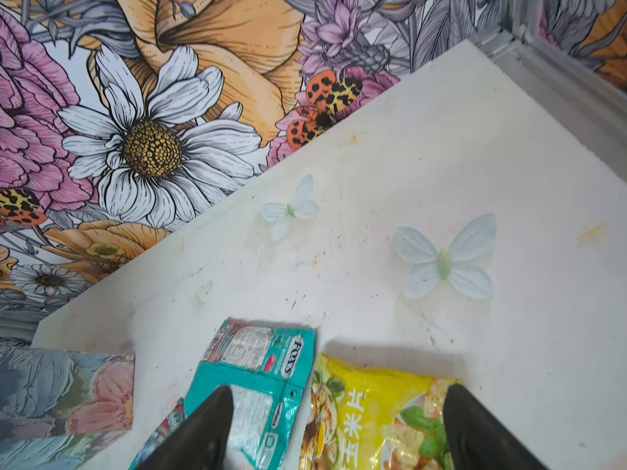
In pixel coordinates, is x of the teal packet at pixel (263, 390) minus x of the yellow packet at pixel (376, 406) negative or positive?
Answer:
Negative.
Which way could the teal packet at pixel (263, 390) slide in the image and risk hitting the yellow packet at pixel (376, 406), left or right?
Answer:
Right.
